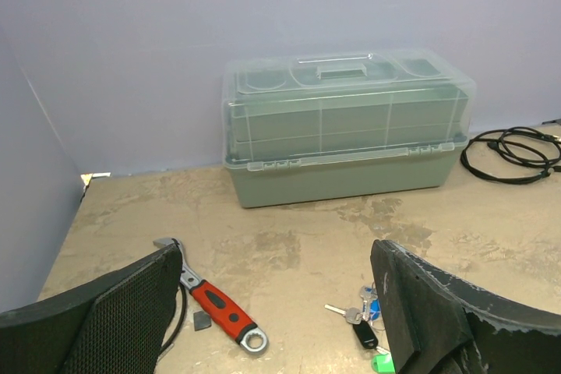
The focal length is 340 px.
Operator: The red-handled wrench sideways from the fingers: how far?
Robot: left 8.8 centimeters
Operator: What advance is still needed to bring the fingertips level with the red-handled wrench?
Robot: 9.2 centimeters
